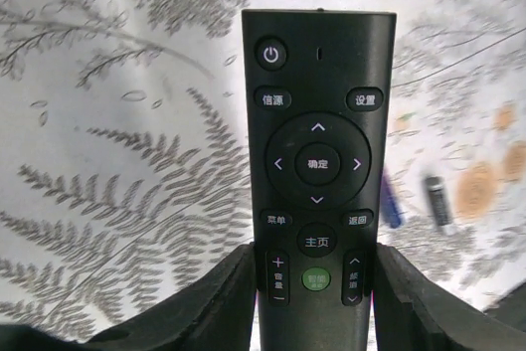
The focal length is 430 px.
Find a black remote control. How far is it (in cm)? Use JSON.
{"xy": [319, 52], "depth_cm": 10.9}
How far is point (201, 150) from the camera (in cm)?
19.5
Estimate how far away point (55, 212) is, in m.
0.173
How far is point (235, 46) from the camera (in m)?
0.189
